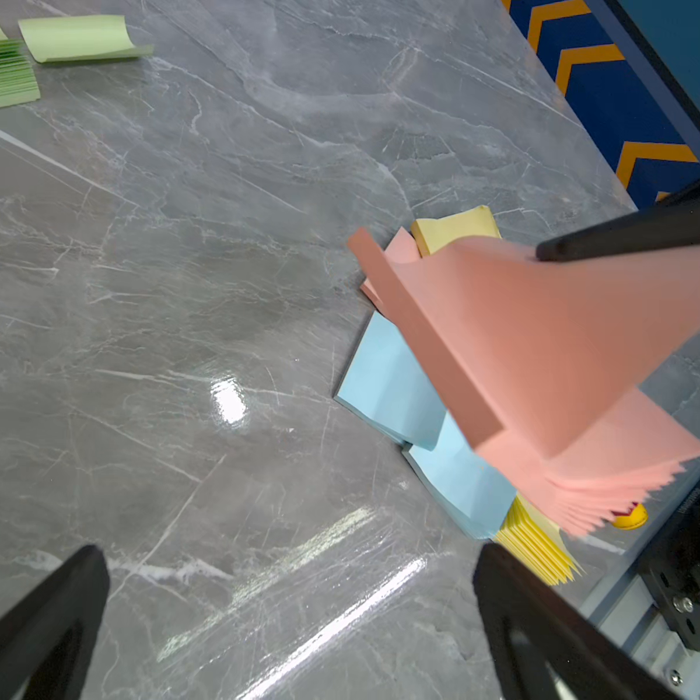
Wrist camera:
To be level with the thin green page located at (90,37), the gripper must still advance 30.1cm.
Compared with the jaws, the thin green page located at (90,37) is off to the left.
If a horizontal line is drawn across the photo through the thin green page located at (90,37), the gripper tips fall below it.
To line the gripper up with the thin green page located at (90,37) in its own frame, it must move 14.8cm up.
